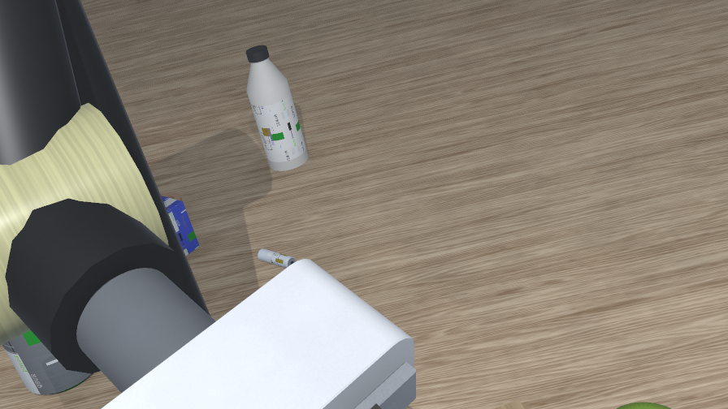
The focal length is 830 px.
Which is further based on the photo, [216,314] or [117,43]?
[117,43]

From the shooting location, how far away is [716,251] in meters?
0.841

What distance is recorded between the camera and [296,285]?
0.316 meters

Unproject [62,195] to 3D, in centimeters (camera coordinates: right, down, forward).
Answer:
(-12.7, -0.4, 34.8)

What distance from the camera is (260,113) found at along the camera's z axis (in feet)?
3.798

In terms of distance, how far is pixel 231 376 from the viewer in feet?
0.949

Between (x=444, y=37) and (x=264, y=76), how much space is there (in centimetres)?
49.6

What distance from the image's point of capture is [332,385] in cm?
28.5

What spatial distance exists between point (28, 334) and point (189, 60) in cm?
99.7

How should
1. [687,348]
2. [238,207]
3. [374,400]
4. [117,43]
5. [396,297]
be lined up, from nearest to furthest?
1. [374,400]
2. [687,348]
3. [396,297]
4. [238,207]
5. [117,43]

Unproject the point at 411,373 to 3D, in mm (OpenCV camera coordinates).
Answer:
(18, 62, 306)

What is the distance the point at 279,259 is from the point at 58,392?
0.917 ft

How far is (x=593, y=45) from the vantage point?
1.347 m

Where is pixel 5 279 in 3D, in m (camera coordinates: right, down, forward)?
(-0.146, 0.031, 0.339)

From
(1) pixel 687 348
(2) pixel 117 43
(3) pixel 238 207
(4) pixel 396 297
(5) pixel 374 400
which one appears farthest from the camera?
(2) pixel 117 43

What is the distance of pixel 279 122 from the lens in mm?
1162

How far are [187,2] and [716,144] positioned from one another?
1.489 meters

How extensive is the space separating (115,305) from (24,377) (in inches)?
24.24

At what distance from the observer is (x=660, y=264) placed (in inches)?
33.15

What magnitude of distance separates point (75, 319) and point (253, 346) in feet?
0.266

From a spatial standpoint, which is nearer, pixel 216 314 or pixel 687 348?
pixel 687 348

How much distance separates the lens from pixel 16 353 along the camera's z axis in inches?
33.05
